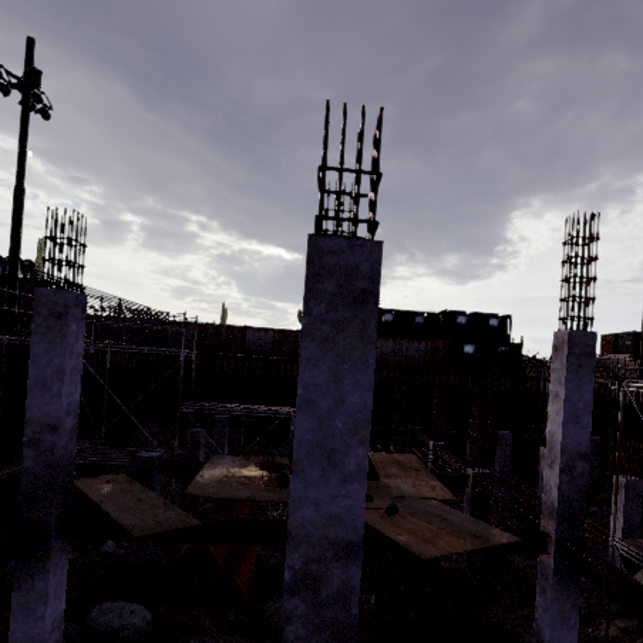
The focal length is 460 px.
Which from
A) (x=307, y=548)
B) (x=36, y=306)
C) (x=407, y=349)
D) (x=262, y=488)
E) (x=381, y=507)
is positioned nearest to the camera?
(x=307, y=548)

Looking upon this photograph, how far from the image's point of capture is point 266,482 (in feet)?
35.5

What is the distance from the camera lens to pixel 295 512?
3.50m

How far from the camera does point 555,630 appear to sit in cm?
805

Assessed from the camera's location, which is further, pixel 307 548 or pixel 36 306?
pixel 36 306

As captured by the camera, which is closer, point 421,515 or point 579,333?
point 579,333

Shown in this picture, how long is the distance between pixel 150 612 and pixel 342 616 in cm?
1088

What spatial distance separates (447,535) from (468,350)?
29.2 m

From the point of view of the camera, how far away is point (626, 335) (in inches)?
1716

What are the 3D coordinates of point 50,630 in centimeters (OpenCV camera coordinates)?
(-490, 567, 831)

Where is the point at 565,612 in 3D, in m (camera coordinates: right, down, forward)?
(4.84, 5.76, 8.09)

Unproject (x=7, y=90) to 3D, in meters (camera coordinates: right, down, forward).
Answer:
(-11.52, -8.47, 19.11)

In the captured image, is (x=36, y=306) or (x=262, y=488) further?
(x=262, y=488)

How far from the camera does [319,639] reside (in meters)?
3.41

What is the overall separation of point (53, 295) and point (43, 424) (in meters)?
2.32

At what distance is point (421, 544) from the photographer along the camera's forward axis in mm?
7697

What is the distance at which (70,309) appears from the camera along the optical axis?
8.76 m

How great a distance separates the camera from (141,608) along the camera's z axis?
10.7 metres

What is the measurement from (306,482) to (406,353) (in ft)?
108

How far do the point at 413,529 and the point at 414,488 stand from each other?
3.07m

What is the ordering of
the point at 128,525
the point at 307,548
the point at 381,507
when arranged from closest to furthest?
the point at 307,548 → the point at 128,525 → the point at 381,507

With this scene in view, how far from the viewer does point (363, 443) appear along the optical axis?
3.55 meters

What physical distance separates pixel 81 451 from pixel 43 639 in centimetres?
978
